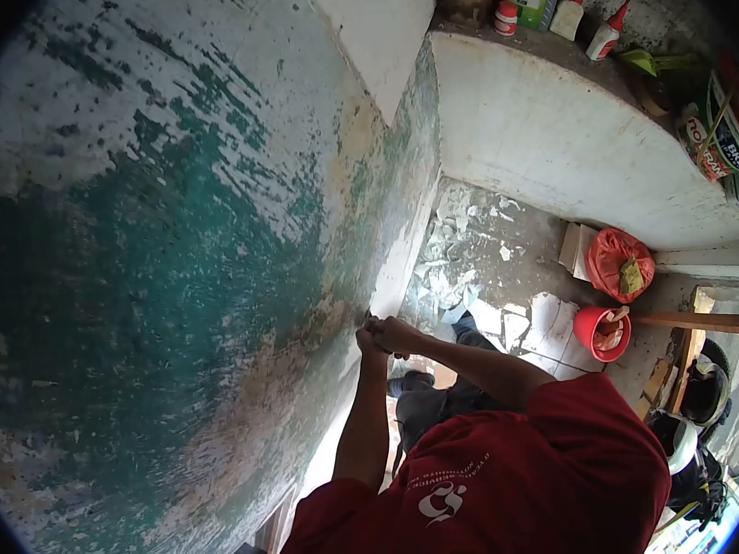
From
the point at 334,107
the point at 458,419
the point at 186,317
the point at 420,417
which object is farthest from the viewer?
the point at 420,417

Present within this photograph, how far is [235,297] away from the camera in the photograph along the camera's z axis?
0.215 metres

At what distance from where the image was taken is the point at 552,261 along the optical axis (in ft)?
3.947

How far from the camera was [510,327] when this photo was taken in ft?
4.142

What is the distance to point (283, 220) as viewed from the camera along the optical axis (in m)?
0.245

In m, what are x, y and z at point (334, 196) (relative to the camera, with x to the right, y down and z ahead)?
(-0.042, -0.095, 0.323)

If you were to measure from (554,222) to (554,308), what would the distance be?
43.1 centimetres

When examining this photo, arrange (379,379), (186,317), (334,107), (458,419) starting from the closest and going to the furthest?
(186,317), (334,107), (458,419), (379,379)

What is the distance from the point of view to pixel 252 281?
230mm

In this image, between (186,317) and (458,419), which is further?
(458,419)

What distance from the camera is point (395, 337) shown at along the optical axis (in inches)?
20.60

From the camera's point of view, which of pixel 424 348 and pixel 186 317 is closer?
pixel 186 317

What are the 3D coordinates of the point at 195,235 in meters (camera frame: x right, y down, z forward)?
(-0.110, -0.027, 0.154)

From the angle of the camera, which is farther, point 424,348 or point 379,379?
point 379,379

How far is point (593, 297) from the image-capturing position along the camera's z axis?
111.8cm

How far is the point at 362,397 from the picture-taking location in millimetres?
482

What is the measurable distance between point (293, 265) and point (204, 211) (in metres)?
0.140

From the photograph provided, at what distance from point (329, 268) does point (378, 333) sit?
9.51 inches

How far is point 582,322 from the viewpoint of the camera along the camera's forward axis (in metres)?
1.061

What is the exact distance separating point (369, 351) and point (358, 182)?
341 mm

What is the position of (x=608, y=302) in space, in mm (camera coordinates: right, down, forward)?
(1220, 119, 1061)

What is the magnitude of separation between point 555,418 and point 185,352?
0.352 m

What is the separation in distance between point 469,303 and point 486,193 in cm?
53.5
